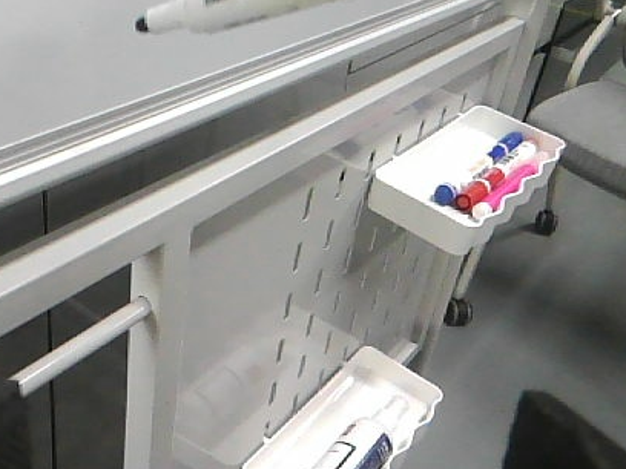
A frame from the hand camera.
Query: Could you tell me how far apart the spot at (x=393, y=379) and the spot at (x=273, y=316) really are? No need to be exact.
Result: 9 inches
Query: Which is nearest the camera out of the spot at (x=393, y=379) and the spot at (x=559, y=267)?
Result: the spot at (x=393, y=379)
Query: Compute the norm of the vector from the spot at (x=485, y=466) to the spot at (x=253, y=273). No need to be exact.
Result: 38 inches
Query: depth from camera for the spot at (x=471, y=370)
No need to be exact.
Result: 58 inches
